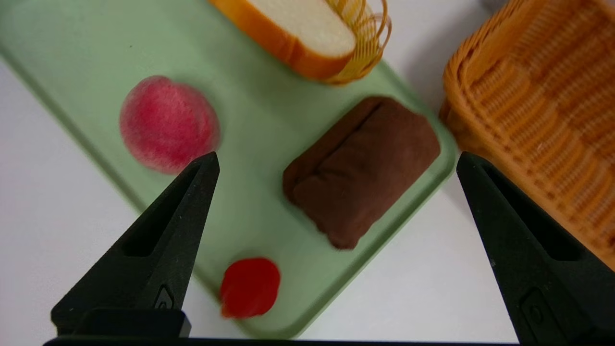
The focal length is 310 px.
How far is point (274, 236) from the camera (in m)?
0.277
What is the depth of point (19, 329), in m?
0.232
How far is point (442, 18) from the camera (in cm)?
35.9
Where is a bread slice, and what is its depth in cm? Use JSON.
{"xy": [295, 27], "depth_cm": 22.9}
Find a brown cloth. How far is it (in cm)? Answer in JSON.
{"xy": [359, 167], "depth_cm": 24.0}
